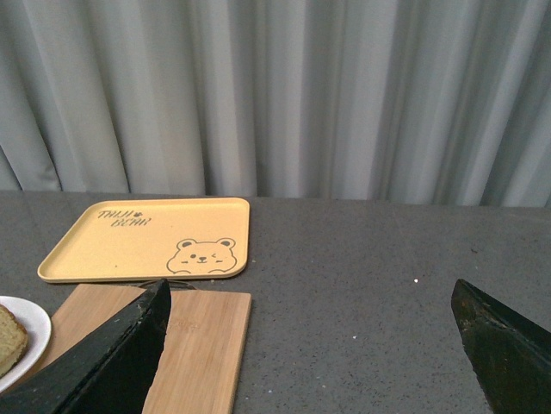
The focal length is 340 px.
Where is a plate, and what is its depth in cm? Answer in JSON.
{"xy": [29, 314], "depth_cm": 42.4}
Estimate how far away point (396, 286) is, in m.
0.49
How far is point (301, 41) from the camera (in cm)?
58.1
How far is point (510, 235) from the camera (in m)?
0.60
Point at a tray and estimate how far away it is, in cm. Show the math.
Position in the image: (194, 237)
Edges: (58, 242), (247, 237)
Size in pixels = sqrt((247 - 58)**2 + (242 - 237)**2) = 189 px
Actual size ~ 31.8 cm
Distance from the camera = focal length * actual size / size in pixels = 340 * 31.8 / 189 = 57.2 cm
